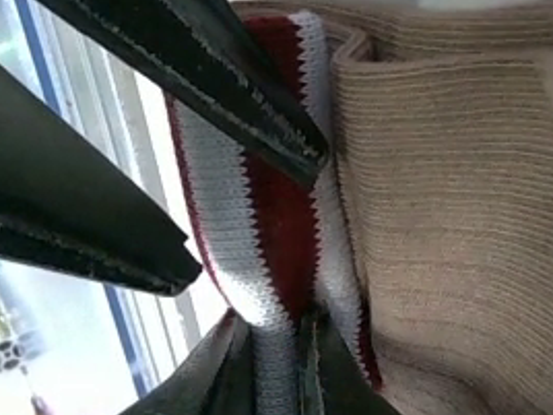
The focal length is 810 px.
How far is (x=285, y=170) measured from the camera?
0.118m

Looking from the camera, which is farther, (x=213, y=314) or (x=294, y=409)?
(x=213, y=314)

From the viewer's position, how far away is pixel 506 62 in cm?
9.8

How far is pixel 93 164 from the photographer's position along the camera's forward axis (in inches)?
5.01

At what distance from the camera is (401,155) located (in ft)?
0.386

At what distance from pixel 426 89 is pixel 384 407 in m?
0.043

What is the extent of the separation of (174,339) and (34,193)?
0.587 ft

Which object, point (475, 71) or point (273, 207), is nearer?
point (475, 71)

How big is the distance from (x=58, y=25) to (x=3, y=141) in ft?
0.548

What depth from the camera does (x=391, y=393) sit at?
5.86 inches

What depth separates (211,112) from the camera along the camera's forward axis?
10.3cm

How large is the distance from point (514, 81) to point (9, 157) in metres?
0.066

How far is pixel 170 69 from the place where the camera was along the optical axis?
0.094 metres

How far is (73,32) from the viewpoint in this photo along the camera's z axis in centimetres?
25.6

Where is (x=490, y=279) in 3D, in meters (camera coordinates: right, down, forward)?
(0.031, 0.010, 0.115)

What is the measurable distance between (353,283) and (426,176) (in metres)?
0.030

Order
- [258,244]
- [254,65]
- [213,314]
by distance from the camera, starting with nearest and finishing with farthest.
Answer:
[254,65]
[258,244]
[213,314]

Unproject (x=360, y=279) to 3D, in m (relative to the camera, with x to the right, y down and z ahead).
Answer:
(0.015, 0.013, 0.141)

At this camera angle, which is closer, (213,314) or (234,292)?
(234,292)

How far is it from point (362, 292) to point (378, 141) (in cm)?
3.3

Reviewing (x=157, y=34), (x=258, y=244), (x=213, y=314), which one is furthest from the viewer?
(x=213, y=314)

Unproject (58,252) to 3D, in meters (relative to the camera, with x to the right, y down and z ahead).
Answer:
(-0.029, 0.006, 0.108)

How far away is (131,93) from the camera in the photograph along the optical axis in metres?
0.230
